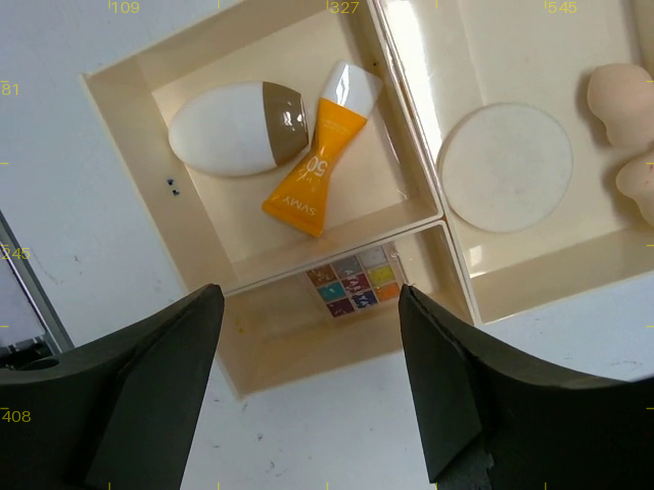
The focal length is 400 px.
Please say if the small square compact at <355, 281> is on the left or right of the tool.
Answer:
right
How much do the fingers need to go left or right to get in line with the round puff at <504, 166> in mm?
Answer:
126 millimetres to the right
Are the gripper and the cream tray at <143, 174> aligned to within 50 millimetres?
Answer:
no
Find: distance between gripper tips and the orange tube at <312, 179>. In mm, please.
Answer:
133 millimetres
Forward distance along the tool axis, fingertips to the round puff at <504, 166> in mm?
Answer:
135 millimetres
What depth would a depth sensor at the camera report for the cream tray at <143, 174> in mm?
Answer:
246 millimetres
